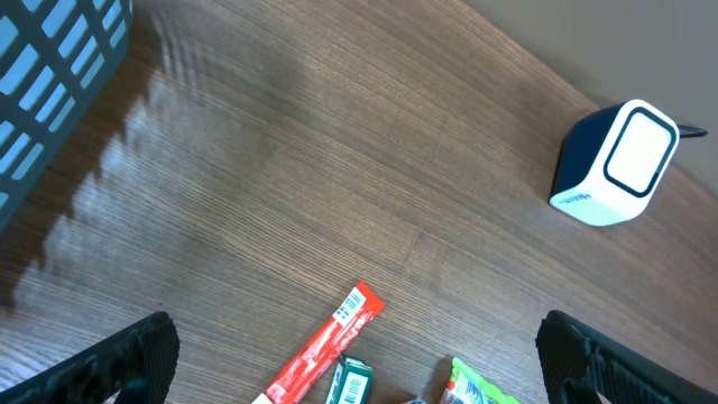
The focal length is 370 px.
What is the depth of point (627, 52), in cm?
41.4
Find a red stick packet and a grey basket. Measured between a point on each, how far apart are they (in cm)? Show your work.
Red stick packet: pixel (362, 304), depth ≈ 33.3 cm
Grey basket: pixel (63, 35), depth ≈ 19.9 cm
Gap across the image ≈ 25.0 cm
Depth gap = 33.3 - 19.9 = 13.4 cm
Straight-line distance = √(gap across the image² + depth gap²) = √(25.0² + 13.4²) = 28.4 cm
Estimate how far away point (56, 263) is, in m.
0.267
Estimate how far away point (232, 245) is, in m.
0.310
